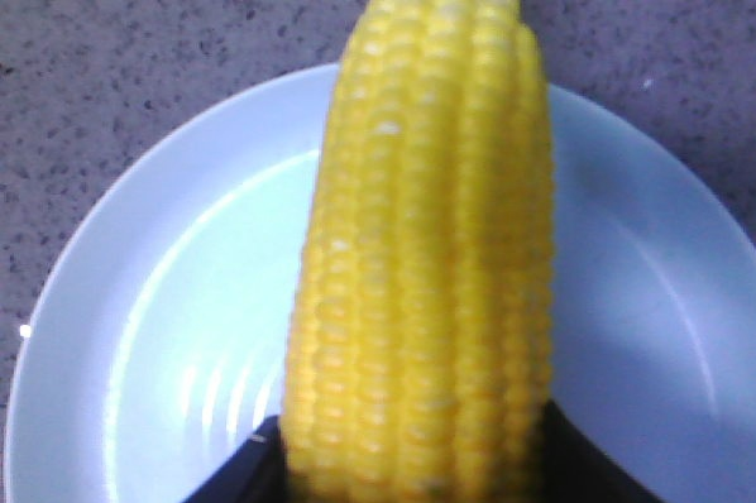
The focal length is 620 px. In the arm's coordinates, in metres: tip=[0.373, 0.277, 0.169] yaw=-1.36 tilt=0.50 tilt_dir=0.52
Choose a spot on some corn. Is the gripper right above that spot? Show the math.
Corn: at (420, 354)
Where the gripper would land: (416, 459)
Error right in the image ≈ 0.005 m
Error up in the image ≈ 0.019 m
Image right, in the arm's axes = (cos(yaw), sin(yaw)) = (cos(-1.36), sin(-1.36)) = (0.209, -0.978)
Image up, in the arm's axes = (-sin(yaw), cos(yaw)) = (0.978, 0.209)
Move = error right × image right + error up × image up = 0.005 × (0.209, -0.978) + 0.019 × (0.978, 0.209) = (0.020, -0.001) m
Goal = tip + move = (0.373, 0.277) + (0.020, -0.001) = (0.393, 0.276) m
Length of the move = √(0.020² + (-0.001)²) = 0.02002 m
Lined up (within 0.02 m)? 0.02002 ≥ 0.02, so no
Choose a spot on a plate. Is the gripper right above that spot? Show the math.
Plate: at (149, 365)
Where the gripper would land: (416, 459)
Error right in the image ≈ -0.076 m
Error up in the image ≈ 0.018 m
Image right, in the arm's axes = (cos(yaw), sin(yaw)) = (cos(-1.36), sin(-1.36)) = (0.209, -0.978)
Image up, in the arm's axes = (-sin(yaw), cos(yaw)) = (0.978, 0.209)
Move = error right × image right + error up × image up = -0.076 × (0.209, -0.978) + 0.018 × (0.978, 0.209) = (0.002, 0.078) m
Goal = tip + move = (0.373, 0.277) + (0.002, 0.078) = (0.375, 0.355) m
Length of the move = √(0.002² + 0.078²) = 0.078 m
Lined up (within 0.02 m)? 0.078 ≥ 0.02, so no
